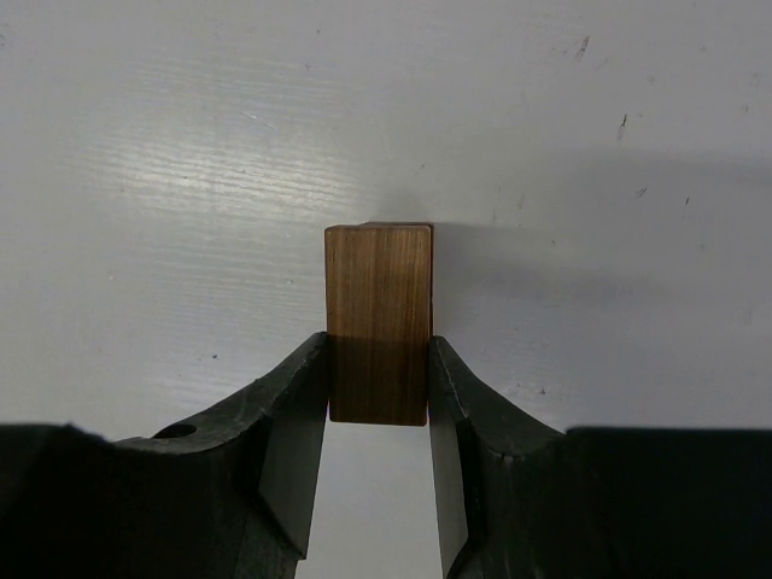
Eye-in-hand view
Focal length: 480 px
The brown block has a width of 3.0 centimeters.
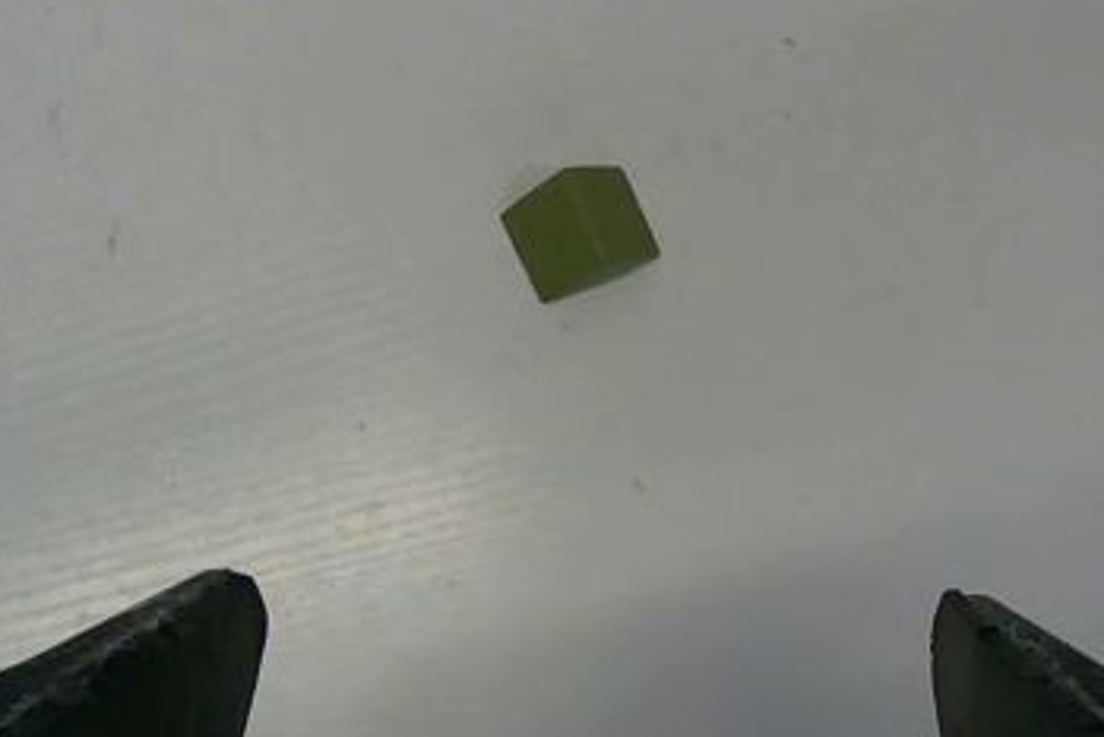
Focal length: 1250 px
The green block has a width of 3.7 centimeters.
